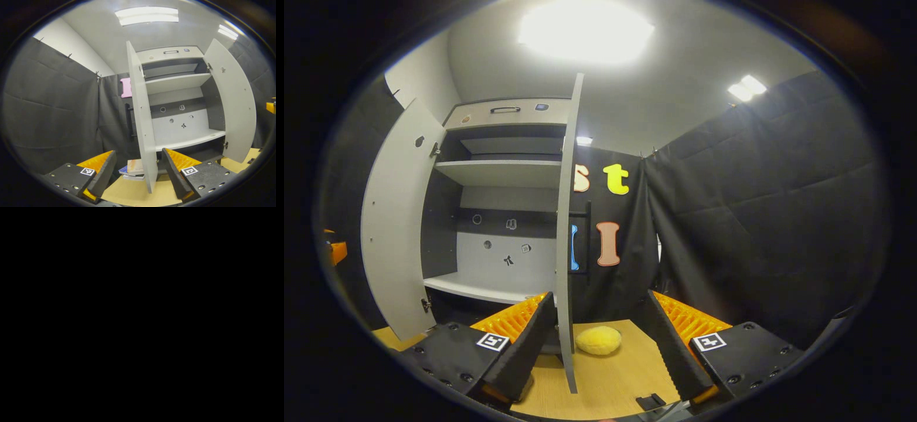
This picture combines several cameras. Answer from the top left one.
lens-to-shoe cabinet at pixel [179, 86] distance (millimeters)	674
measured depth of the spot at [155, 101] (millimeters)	787
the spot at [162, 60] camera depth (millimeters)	578
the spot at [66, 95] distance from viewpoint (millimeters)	739
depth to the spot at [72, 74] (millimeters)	870
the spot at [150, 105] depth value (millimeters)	791
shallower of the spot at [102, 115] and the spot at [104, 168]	spot at [104, 168]
